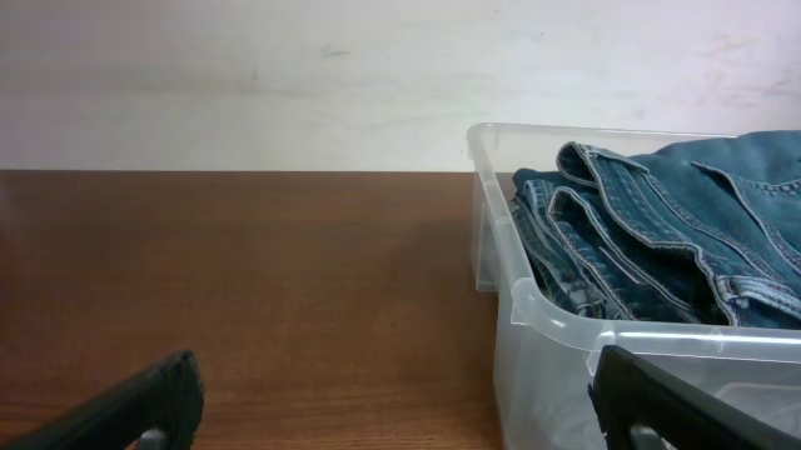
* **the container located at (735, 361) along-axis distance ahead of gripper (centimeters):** 5.4
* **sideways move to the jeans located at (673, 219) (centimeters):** 18.9 right
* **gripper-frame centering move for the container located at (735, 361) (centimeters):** 13.8 right, 5.1 down
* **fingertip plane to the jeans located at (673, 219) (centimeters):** 18.3
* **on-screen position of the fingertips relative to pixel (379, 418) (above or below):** above
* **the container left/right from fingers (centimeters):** 13.8 right
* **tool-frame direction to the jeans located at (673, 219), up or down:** down
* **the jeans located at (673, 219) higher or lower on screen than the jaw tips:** higher
